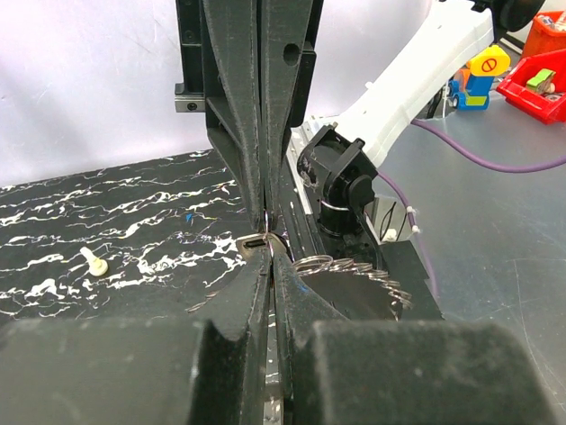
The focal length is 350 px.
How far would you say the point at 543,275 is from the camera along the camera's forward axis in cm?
43.7

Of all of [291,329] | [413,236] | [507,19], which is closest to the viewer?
[291,329]

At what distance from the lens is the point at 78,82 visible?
56.7cm

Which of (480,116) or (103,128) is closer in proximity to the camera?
(103,128)

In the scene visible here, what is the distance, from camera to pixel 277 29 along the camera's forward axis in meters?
0.154

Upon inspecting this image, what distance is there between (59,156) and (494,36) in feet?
2.353

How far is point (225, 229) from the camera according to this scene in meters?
0.529

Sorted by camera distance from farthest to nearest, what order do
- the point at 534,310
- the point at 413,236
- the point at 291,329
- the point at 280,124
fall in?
the point at 413,236 → the point at 534,310 → the point at 280,124 → the point at 291,329

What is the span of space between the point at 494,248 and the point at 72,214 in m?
0.644

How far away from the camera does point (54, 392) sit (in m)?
0.029

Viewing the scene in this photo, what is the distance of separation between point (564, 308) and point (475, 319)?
0.339ft

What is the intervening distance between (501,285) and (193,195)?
18.08 inches

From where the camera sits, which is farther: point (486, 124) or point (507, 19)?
point (486, 124)

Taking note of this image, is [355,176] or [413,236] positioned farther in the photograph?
[413,236]

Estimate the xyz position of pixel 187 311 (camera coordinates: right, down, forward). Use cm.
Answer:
(-11.9, 12.4, 43.6)

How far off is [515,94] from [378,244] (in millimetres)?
446

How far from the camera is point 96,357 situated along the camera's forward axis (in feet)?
0.101

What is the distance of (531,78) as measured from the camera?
26.40 inches

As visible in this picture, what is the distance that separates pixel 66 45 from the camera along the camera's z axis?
20.65 inches

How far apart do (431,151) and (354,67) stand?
0.701 feet

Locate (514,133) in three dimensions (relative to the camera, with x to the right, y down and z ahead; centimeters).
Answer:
(41.7, -14.2, 63.7)

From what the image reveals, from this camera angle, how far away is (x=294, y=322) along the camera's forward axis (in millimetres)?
74

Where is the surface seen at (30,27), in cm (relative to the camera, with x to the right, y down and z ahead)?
(-36.6, -26.8, 49.9)
